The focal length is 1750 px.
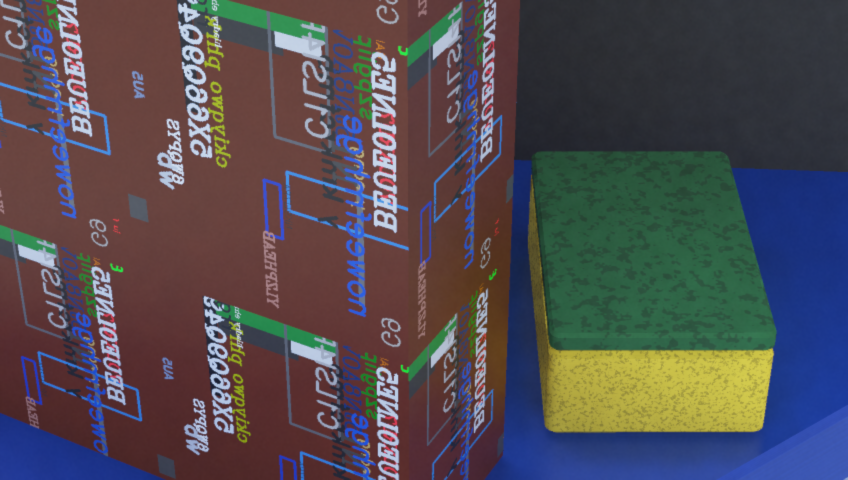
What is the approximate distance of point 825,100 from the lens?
578 mm

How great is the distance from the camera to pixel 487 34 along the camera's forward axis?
0.385 metres

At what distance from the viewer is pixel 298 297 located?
404 millimetres

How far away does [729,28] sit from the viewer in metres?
0.565

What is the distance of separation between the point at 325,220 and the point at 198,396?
0.078m

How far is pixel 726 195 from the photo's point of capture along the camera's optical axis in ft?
1.695

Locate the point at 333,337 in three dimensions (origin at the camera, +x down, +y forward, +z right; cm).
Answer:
(2.3, 40.5, -2.1)

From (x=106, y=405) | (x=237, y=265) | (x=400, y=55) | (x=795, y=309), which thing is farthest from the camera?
(x=795, y=309)

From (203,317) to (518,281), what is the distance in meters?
0.143

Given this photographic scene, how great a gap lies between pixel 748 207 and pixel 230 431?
0.701 ft

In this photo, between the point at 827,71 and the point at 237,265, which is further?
the point at 827,71

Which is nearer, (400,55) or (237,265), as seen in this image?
(400,55)

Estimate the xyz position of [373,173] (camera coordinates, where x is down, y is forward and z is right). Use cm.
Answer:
(-1.4, 37.3, -1.1)

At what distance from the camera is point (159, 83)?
391 millimetres

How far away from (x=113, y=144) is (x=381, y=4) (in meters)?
0.091

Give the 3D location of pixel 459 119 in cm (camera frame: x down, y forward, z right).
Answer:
(-2.7, 38.4, 0.8)

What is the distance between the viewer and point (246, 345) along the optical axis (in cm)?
42.2

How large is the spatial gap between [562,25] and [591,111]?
3.4cm

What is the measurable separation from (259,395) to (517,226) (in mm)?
160

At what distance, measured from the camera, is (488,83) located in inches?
15.47

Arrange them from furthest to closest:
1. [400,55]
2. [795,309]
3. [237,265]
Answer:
[795,309] > [237,265] > [400,55]

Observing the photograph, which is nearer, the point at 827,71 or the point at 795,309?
the point at 795,309

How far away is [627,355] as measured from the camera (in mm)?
466
